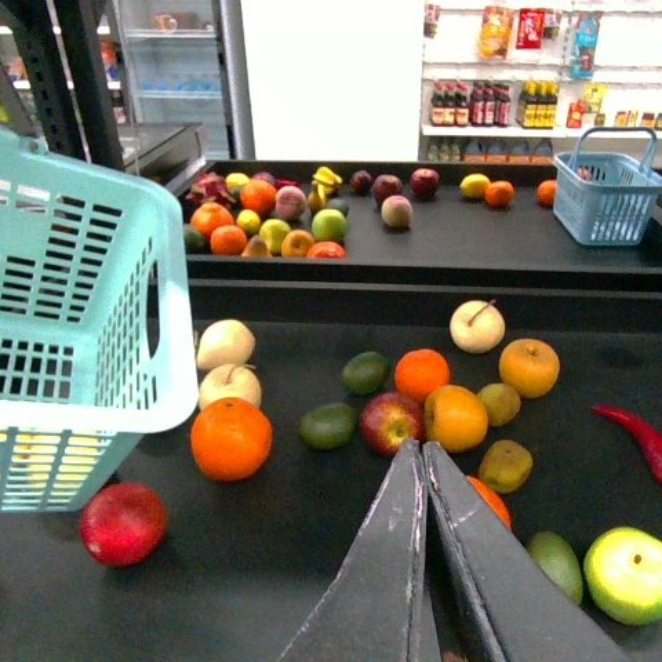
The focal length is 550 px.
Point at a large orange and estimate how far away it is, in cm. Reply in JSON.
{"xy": [231, 433], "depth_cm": 63.5}
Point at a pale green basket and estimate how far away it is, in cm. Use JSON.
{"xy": [54, 247], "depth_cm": 53.2}
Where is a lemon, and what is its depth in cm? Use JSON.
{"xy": [473, 185], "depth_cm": 155.1}
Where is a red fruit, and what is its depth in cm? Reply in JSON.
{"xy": [124, 517], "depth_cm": 54.7}
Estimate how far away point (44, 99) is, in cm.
87.7
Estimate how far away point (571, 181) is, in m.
1.266
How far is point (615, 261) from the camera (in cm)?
118.0
